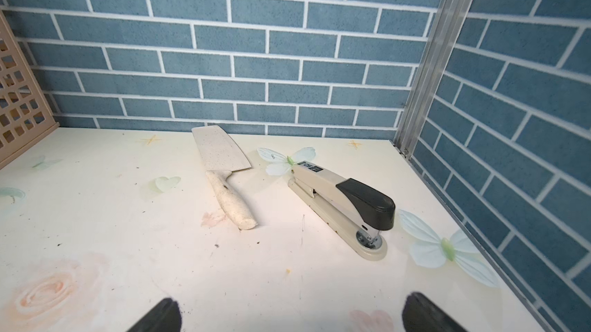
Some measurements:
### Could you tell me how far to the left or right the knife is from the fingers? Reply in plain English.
Relative to the jaws, the side-to-side position of the knife is 10.0 cm to the left.

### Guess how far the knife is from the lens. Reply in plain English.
From the lens, the knife is about 39.1 cm away.

